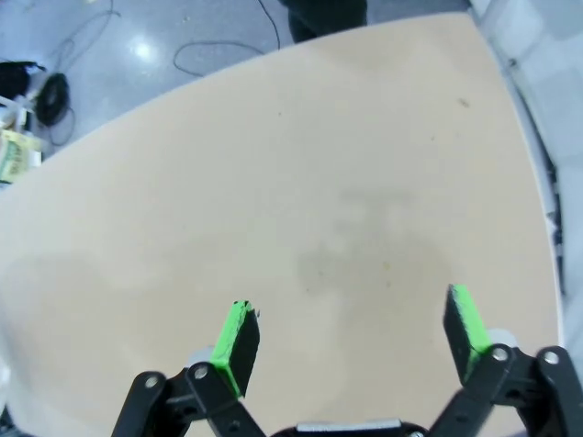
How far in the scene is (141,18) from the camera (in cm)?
144.7

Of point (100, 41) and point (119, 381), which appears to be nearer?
point (119, 381)

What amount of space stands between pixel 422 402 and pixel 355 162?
357 millimetres

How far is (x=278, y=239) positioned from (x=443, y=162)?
0.251m

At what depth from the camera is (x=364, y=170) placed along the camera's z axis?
429 millimetres

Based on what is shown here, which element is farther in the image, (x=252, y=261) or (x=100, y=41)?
(x=100, y=41)

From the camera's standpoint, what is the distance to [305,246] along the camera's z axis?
0.424 meters

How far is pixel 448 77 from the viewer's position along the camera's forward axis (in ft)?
1.425

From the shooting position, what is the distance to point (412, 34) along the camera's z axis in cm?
43.8

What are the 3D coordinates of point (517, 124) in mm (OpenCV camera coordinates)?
(351, -148, 420)

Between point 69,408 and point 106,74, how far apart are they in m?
1.586

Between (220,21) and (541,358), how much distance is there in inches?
68.69

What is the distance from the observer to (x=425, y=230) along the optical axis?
42.2cm

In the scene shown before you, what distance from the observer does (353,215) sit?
42.6 cm

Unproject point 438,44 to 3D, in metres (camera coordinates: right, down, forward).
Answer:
(0.230, -0.274, 0.437)

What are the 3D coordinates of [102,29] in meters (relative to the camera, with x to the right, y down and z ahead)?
(-1.069, -1.074, 1.456)

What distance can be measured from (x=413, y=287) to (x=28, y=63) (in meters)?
2.387

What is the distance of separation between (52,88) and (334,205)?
73.90 inches

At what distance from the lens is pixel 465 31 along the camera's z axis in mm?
433

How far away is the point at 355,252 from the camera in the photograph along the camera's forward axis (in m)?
0.422

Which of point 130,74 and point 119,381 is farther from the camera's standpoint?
point 130,74
